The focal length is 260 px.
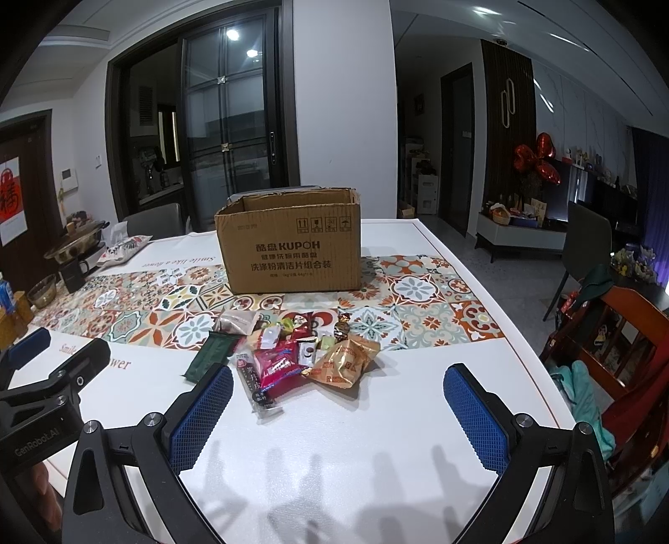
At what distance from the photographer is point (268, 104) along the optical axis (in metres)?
1.25

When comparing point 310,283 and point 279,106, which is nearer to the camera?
point 310,283

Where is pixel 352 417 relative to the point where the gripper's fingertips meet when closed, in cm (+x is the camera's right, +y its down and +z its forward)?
(1.3, 9.4, 10.8)

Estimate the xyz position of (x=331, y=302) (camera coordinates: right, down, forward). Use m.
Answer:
(-0.011, 0.023, 0.412)

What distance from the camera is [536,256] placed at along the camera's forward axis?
218.0 centimetres

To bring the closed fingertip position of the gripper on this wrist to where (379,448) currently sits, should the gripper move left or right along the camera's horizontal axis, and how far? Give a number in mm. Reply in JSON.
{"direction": "right", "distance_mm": 37}

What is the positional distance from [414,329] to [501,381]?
5.59 inches

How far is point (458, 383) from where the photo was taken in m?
0.09

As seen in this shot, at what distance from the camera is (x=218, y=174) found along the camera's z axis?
4.901 feet

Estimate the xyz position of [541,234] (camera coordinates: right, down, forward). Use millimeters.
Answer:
(2015, -533, 1929)

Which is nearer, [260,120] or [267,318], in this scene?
[267,318]

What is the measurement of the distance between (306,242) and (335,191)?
0.520 feet

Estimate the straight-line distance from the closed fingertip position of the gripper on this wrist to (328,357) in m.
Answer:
0.15

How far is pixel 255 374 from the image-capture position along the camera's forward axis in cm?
27.1

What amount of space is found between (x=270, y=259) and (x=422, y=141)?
405.5 cm

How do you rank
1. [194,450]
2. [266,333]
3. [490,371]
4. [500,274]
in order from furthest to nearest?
[500,274] > [266,333] > [490,371] > [194,450]

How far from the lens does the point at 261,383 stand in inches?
9.99

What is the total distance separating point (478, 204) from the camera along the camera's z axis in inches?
90.62

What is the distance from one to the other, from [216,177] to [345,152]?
0.89m

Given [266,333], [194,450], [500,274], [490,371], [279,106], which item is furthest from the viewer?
[500,274]

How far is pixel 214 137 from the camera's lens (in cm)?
135.7

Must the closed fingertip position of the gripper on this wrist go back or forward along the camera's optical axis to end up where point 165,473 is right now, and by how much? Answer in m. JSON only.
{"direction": "back", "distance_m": 0.088}

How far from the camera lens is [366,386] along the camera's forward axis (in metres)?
0.27

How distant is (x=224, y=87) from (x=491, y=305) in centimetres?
184.8

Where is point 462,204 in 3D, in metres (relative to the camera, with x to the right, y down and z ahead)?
(1.491, -1.002, 2.727)

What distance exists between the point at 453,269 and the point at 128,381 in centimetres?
61.0
